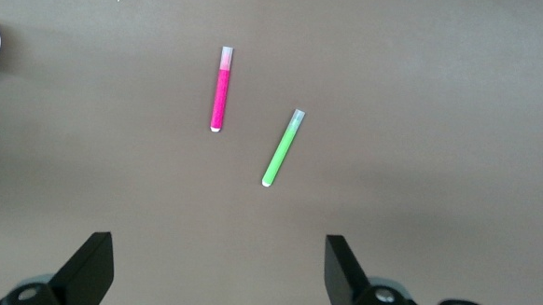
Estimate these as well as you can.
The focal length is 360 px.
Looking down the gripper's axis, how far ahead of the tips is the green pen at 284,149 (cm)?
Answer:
Around 39.7 centimetres
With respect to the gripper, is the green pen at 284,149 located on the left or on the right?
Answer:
Right
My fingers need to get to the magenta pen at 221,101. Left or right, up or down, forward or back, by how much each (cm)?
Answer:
2.4 centimetres left / 3.1 centimetres up / 40.2 centimetres forward
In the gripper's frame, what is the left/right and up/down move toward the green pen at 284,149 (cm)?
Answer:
7.3 centimetres right / 4.4 centimetres down
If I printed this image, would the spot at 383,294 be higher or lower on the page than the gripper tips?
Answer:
Lower
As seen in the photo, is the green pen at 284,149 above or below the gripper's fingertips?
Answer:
Above
